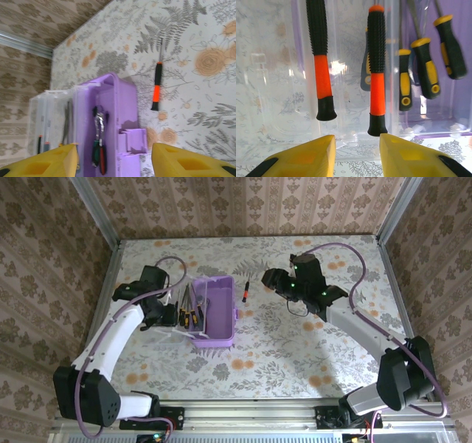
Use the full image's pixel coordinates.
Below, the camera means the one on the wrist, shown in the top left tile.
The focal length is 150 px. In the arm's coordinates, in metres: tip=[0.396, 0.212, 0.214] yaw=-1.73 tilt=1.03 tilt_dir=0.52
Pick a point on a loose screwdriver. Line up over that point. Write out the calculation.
Loose screwdriver: pixel (156, 87)
Spot straight below the gripper: (210, 141)
Error right in the picture ≈ -0.070 m
Error up in the picture ≈ 0.100 m
Picture right, in the arm's axes = (cos(yaw), sin(yaw)) = (cos(-1.73), sin(-1.73)) = (-0.159, -0.987)
Picture up, in the arm's axes = (-sin(yaw), cos(yaw)) = (0.987, -0.159)
Move = error right × picture right + error up × picture up = -0.070 × (-0.159, -0.987) + 0.100 × (0.987, -0.159) = (0.110, 0.053) m
Goal = tip + move = (0.396, 0.212) + (0.110, 0.053) = (0.506, 0.265) m
Distance to move = √(0.110² + 0.053²) = 0.122 m
Lined up to begin with (within 0.02 m)? 0.122 ≥ 0.02, so no
